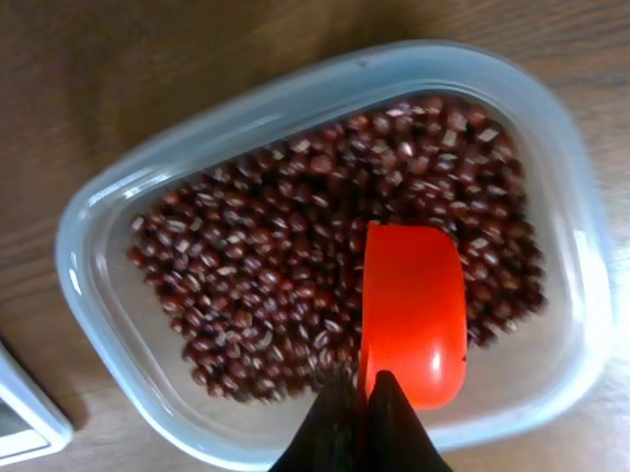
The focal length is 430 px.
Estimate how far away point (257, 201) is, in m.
0.142
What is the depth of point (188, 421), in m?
0.157
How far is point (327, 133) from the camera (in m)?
0.132
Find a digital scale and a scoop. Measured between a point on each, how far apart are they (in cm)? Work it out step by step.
Digital scale: pixel (12, 428), depth ≈ 25.6 cm
Scoop: pixel (415, 293), depth ≈ 11.4 cm
Offset across the image ≈ 25.0 cm
Depth offset = 25.6 − 11.4 = 14.2 cm
Distance = √(offset across the image² + depth offset²) = √(25.0² + 14.2²) = 28.8 cm
